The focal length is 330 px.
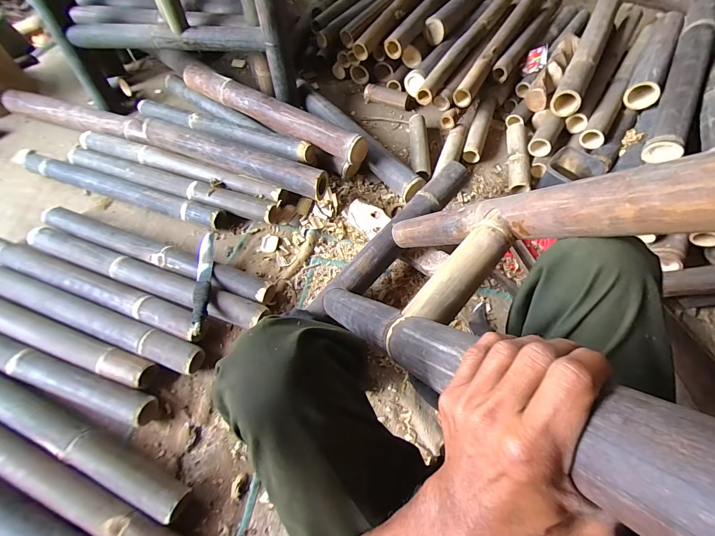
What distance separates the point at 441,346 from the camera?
301 millimetres

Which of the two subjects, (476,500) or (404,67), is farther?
(404,67)

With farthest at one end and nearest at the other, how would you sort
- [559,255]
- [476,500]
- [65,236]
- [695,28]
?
[695,28]
[65,236]
[559,255]
[476,500]

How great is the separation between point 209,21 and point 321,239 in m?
0.703

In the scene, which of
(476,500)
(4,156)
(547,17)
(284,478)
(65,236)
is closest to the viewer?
(476,500)

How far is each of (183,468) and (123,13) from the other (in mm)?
1238

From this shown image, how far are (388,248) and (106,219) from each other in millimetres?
778

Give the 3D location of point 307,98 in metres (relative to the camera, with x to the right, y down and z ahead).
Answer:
(-0.158, -0.532, 1.027)

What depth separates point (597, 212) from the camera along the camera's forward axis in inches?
12.29

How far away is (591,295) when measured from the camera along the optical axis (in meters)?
0.334

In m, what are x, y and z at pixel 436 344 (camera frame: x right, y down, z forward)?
(0.074, 0.072, 0.306)

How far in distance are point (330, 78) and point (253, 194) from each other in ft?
1.856

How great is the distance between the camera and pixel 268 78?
1.007 m

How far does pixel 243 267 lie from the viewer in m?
0.813

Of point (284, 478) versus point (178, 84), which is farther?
point (178, 84)

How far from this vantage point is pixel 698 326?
2.370 feet

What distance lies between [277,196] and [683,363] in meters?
0.975

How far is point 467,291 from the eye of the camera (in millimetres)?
403

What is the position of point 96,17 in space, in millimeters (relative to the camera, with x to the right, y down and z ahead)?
(-751, -722, 941)

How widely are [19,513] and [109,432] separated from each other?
0.158m

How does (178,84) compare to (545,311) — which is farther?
(178,84)

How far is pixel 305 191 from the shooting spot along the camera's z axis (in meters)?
0.809

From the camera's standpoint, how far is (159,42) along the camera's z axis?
90.8 cm
